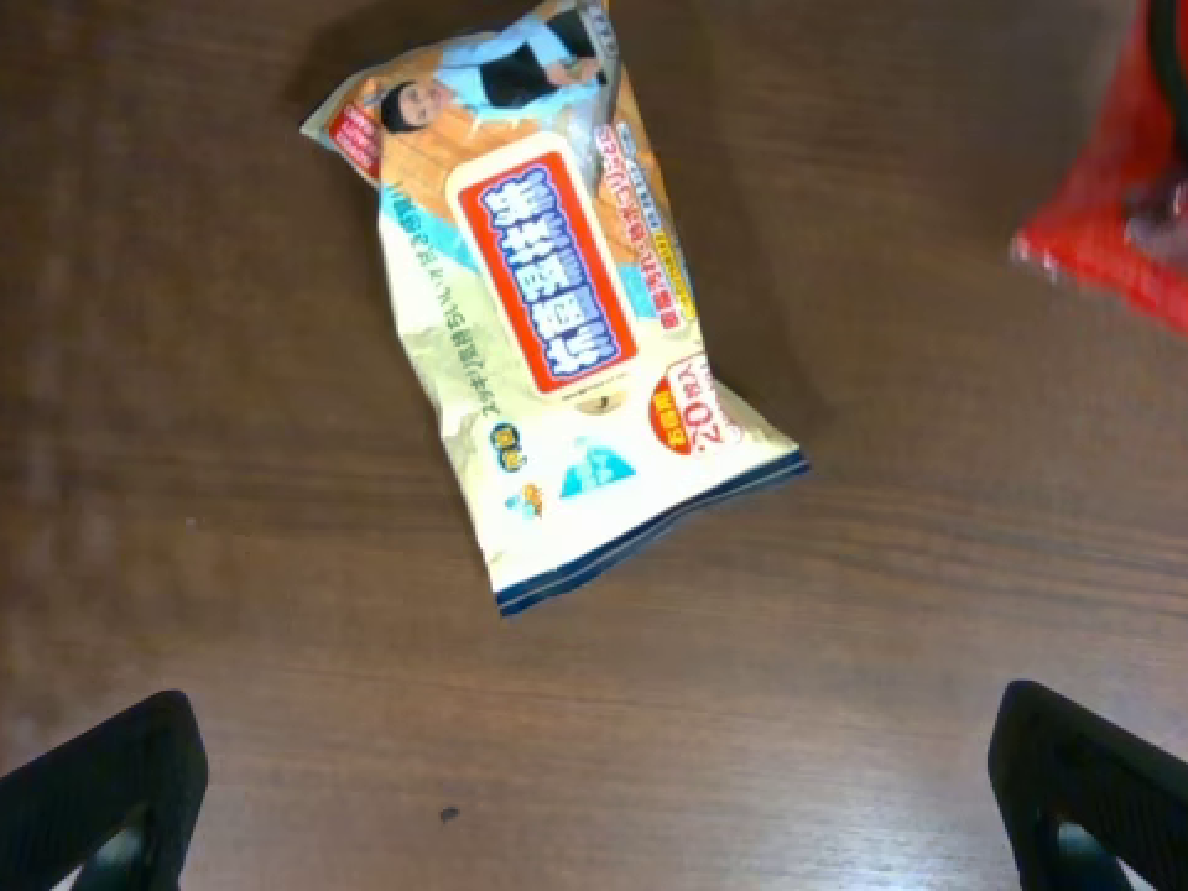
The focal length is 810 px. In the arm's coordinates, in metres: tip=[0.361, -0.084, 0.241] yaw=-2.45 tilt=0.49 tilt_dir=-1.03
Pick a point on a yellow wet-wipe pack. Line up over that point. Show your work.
Yellow wet-wipe pack: pixel (597, 436)
Going straight down, the gripper lands at: (554, 545)
Offset right in the picture ≈ 0.017 m
Offset up in the picture ≈ 0.044 m
Picture right, in the arm's axes = (cos(yaw), sin(yaw)) = (cos(-2.45), sin(-2.45)) = (-0.770, -0.638)
Picture up, in the arm's axes = (-sin(yaw), cos(yaw)) = (0.638, -0.770)
Move = offset right × picture right + offset up × picture up = 0.017 × (-0.770, -0.638) + 0.044 × (0.638, -0.770) = (0.015, -0.045) m
New position = tip + move = (0.361, -0.084) + (0.015, -0.045) = (0.376, -0.129) m
Distance to move = √(0.015² + (-0.045)²) = 0.047 m
Lined up before moving (within 0.02 m)? 0.047 ≥ 0.02, so no
